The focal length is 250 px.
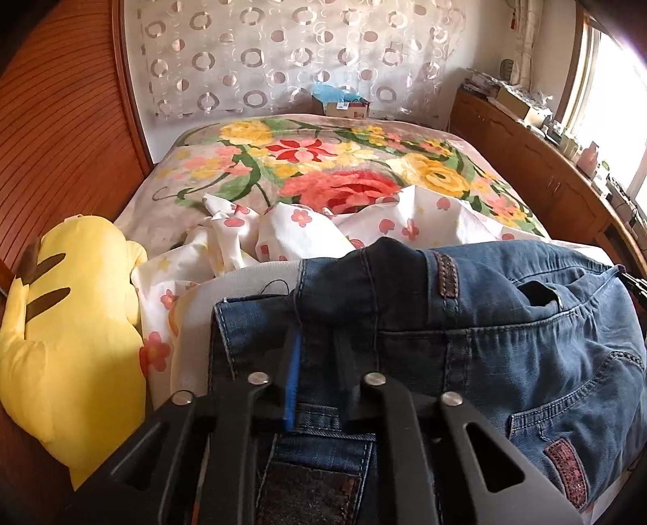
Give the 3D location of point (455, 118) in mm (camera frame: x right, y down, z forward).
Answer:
(1108, -1241, 1497)

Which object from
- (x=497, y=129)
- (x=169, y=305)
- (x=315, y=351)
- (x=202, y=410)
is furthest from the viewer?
(x=497, y=129)

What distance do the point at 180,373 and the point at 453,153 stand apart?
4.009ft

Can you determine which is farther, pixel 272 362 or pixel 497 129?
pixel 497 129

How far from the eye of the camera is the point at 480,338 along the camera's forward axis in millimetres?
104

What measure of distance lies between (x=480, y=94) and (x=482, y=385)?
6.712ft

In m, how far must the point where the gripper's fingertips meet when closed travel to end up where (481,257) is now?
0.13

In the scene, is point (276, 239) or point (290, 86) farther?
point (290, 86)

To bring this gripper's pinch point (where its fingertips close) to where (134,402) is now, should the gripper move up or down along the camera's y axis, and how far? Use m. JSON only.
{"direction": "down", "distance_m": 0.116}

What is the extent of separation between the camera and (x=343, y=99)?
130.0cm

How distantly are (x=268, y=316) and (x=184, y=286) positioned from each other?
0.29 meters

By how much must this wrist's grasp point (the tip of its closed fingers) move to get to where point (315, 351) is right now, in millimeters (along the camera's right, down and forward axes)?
(-1, 3, -13)

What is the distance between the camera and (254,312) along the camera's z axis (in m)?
0.12

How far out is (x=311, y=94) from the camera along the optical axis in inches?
52.67

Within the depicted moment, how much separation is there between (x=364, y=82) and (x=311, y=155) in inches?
43.78

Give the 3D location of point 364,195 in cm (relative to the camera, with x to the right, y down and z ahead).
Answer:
(12.4, -20.2, 61.9)

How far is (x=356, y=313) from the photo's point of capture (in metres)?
0.12

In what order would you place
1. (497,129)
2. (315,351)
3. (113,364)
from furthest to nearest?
(497,129)
(113,364)
(315,351)

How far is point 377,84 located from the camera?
4.313ft

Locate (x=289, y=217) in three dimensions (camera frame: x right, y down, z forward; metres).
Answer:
(-0.043, -0.087, 0.386)

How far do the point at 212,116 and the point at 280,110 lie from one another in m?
0.46

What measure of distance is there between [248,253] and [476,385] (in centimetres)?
34.6

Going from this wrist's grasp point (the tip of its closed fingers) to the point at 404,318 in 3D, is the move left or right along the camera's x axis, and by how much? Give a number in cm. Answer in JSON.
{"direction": "right", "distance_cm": 4.2}

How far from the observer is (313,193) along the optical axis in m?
0.62

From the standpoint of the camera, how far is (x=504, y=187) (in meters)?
0.81

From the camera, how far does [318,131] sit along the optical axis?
864 millimetres

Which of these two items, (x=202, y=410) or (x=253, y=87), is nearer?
(x=202, y=410)
